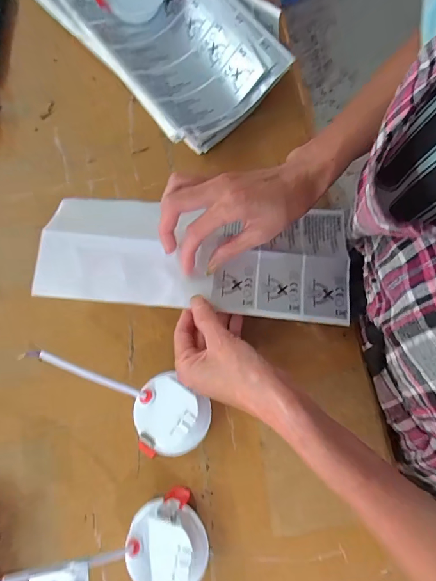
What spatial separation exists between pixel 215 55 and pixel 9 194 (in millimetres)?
271

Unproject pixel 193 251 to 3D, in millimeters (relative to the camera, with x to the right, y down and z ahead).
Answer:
(-22, -34, 326)

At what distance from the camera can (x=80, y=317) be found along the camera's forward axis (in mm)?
374

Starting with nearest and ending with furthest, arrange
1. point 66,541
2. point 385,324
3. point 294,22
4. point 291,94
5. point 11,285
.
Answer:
point 385,324 < point 66,541 < point 11,285 < point 291,94 < point 294,22

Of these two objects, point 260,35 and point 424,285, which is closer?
point 424,285

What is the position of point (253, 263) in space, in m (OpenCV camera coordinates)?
(0.033, -0.025, 0.352)

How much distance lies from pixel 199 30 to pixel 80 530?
52.0 centimetres

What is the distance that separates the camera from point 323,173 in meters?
0.331

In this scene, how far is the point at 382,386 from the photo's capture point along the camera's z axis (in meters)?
0.335

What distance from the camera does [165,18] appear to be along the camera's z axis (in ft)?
1.387

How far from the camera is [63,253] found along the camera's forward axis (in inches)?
13.49

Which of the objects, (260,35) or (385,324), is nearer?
(385,324)

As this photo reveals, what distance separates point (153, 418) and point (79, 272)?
0.491ft

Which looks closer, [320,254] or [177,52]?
[320,254]

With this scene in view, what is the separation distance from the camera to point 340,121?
351 millimetres

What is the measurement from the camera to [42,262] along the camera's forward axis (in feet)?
1.116

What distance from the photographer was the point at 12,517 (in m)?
0.324

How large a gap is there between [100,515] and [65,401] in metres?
0.109

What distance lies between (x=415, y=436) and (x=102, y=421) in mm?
283

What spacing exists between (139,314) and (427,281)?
254 mm

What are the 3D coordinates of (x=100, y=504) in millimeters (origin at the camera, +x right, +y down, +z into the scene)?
(-109, 198, 326)

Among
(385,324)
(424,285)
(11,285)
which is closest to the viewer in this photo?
(424,285)

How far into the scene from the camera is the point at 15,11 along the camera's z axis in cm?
46.4
